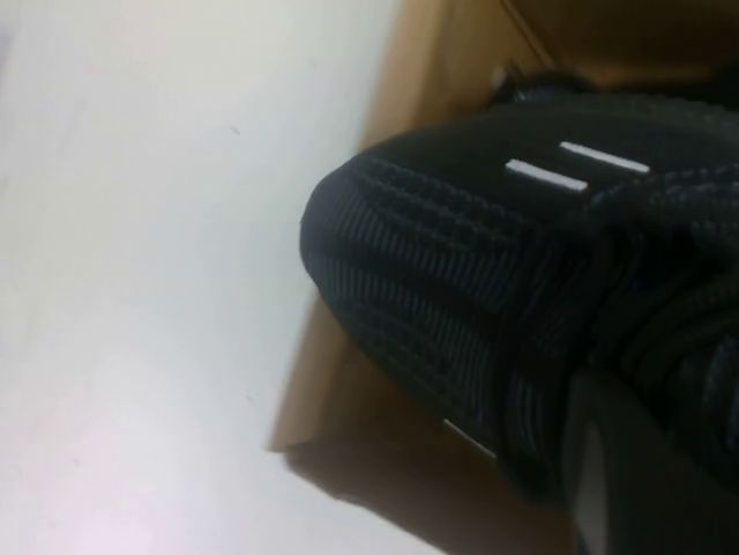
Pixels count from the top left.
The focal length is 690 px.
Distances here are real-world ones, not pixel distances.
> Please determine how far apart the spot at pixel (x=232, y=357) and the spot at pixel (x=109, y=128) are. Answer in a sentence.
A string stretched from the spot at pixel (x=232, y=357) to the spot at pixel (x=109, y=128) would measure 26.5 cm.
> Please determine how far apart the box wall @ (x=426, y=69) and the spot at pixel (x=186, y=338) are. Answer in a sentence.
A string stretched from the box wall @ (x=426, y=69) to the spot at pixel (x=186, y=338) would measure 30.2 cm.
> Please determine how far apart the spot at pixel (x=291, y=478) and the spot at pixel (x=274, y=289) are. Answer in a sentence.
A string stretched from the spot at pixel (x=291, y=478) to the spot at pixel (x=274, y=289) would measure 12.1 cm.
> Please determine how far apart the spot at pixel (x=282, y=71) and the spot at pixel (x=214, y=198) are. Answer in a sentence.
A string stretched from the spot at pixel (x=282, y=71) to the spot at pixel (x=214, y=198) would measure 10.4 cm.
